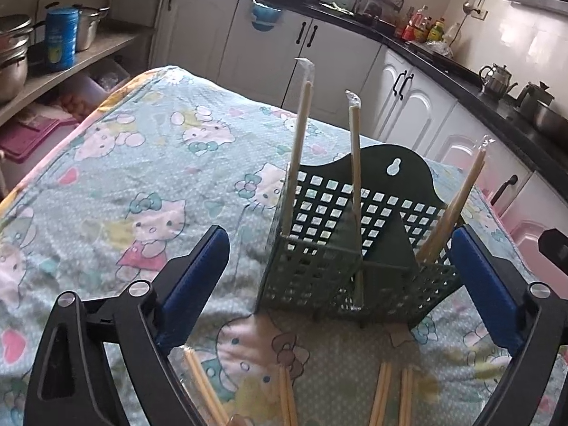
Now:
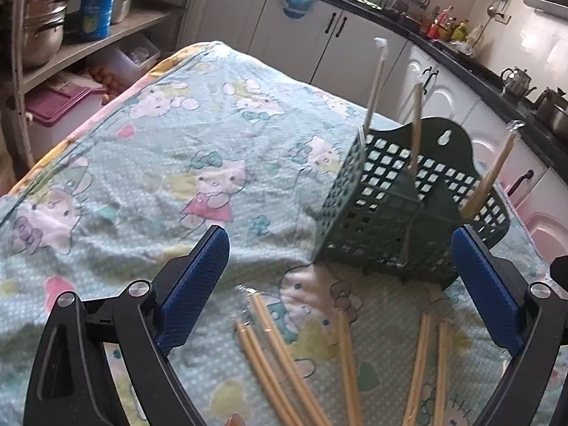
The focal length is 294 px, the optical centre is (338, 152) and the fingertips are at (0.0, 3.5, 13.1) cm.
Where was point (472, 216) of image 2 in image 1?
[435, 256]
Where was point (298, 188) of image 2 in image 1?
[241, 228]
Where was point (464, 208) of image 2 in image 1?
[428, 241]
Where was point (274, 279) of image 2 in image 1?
[210, 333]
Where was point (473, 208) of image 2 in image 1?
[439, 239]
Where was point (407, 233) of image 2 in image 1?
[360, 273]
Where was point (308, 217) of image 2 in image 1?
[251, 260]
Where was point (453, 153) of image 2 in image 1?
[407, 183]
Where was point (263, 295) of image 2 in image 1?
[199, 351]
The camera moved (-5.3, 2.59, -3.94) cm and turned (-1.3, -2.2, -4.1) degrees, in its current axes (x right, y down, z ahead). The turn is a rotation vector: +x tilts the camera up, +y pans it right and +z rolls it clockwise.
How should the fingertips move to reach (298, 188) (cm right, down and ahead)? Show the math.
In image 1: (241, 228)
Lens distortion: too large to triangulate
Estimated depth ≈ 35.3 cm
Right of the camera = (x - centre x) * depth / focal length = (298 - 338) * 35.3 / 294 = -4.8 cm
Down from the camera = (y - centre y) * depth / focal length = (188 - 152) * 35.3 / 294 = 4.3 cm
Offset = (right, down, depth) - fingertips = (-4.8, 4.3, 35.3) - (0.0, 3.5, 13.1) = (-4.8, 0.8, 22.2) cm
If I closed now, would that point be between the fingertips? no
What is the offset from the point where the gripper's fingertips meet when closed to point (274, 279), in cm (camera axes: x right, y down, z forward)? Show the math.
In image 1: (210, 333)
Lens distortion: too large to triangulate
Estimated depth ≈ 24.0 cm
Right of the camera ≈ -5.7 cm
Down from the camera ≈ 11.3 cm
Offset = (right, down, depth) - fingertips = (-5.7, 11.3, 24.0) - (0.0, 3.5, 13.1) = (-5.7, 7.8, 10.9) cm
If I closed now, would that point be between the fingertips? no
